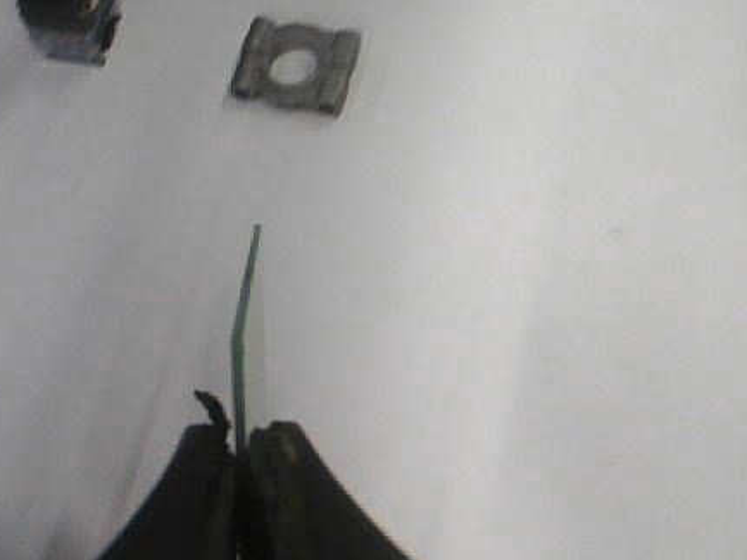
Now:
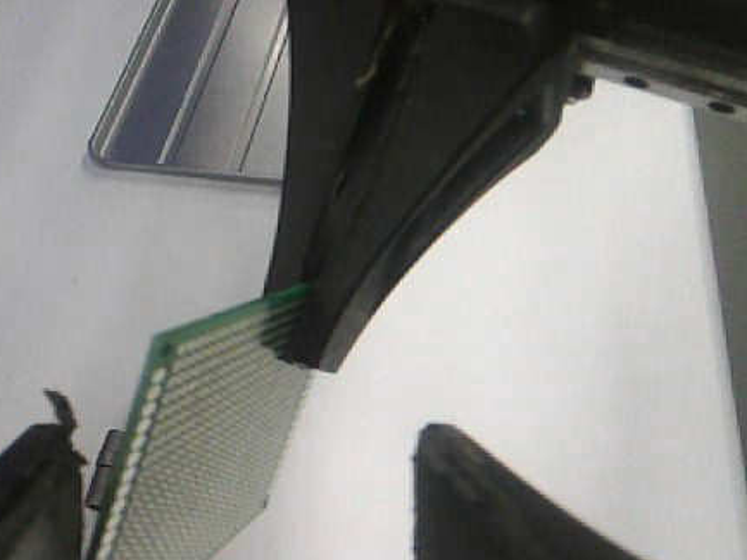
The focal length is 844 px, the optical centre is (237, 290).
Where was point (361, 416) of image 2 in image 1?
[528, 9]
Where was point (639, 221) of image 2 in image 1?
out of view
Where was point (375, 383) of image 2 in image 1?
out of view
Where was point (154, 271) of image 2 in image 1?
out of view
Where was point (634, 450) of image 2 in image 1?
out of view
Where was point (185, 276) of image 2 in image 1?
out of view
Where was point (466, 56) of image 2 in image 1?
out of view
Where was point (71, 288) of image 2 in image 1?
out of view
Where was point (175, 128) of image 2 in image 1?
out of view
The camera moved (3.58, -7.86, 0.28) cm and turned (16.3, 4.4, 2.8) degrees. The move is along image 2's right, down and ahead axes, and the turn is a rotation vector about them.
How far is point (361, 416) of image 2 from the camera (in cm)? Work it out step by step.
Same point in image 1: (528, 9)
Lens distortion: small
Corrected for the turn = (528, 9) rotated by (-16.3, -4.4, -2.8) degrees = (437, 251)
Disparity in y = 251 - 416 = -165 px
Pixels from centre = 251 - 290 = -39 px
Depth = (focal length · move down - pixels from centre · move ahead) / disparity = (844 · (-7.86) - (-39) · 0.28) / (-165) = (-6633.84 - (-10.92)) / (-165) = -6622.92 / (-165) = 40.1 cm
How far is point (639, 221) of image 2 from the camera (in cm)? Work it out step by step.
Same point in image 1: out of view, so can't triangulate
Depth by eye ≈ 45.0 cm
